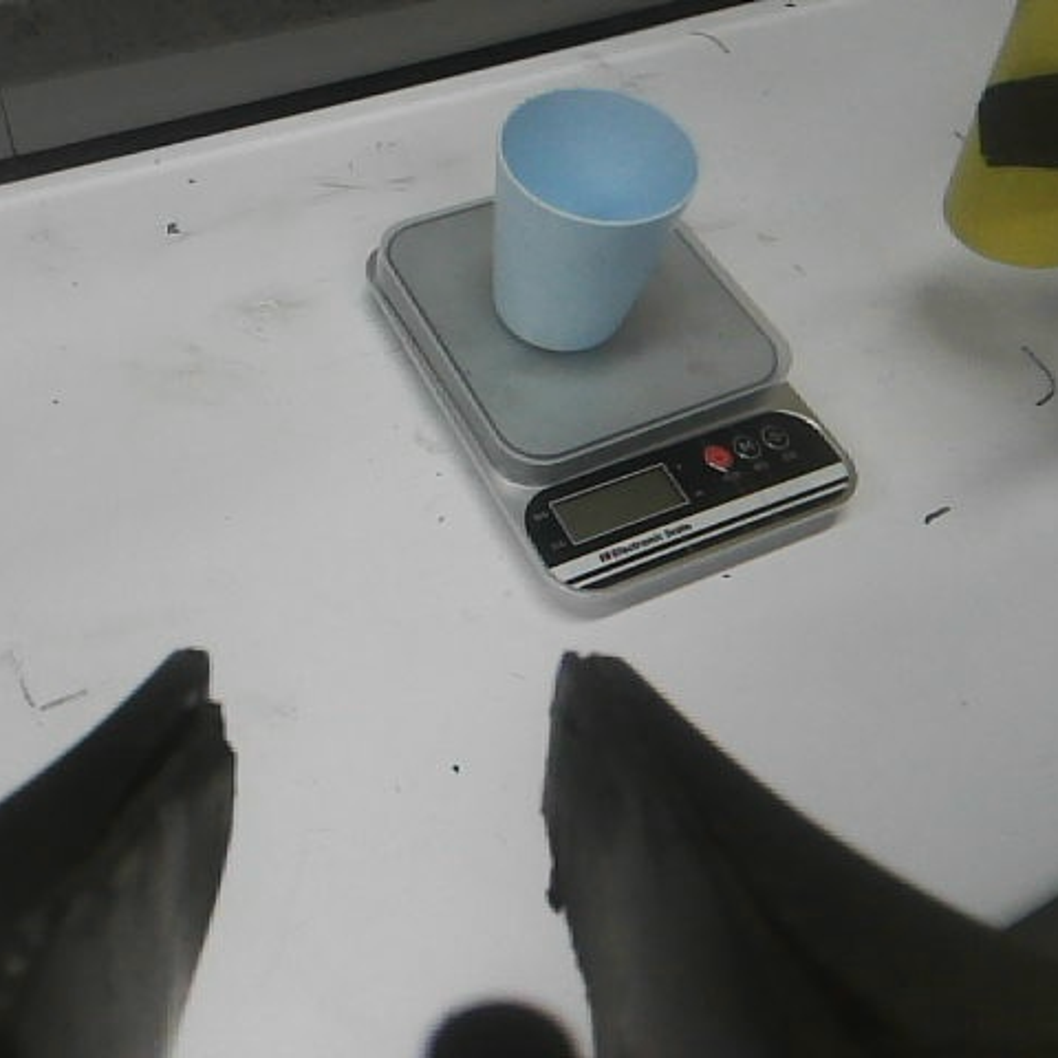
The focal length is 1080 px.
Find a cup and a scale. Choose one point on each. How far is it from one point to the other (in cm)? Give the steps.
Cup: at (594, 181), depth ≈ 43.7 cm
Scale: at (649, 461), depth ≈ 44.2 cm
Gap in the image plane ≈ 11.5 cm
Depth gap = 44.2 - 43.7 = 0.5 cm
Distance = sqrt(gap in the image plane^2 + depth gap^2) = sqrt(11.5^2 + 0.5^2) = 11.5 cm
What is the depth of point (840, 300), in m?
0.535
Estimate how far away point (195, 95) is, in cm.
56.2
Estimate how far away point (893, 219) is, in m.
0.573
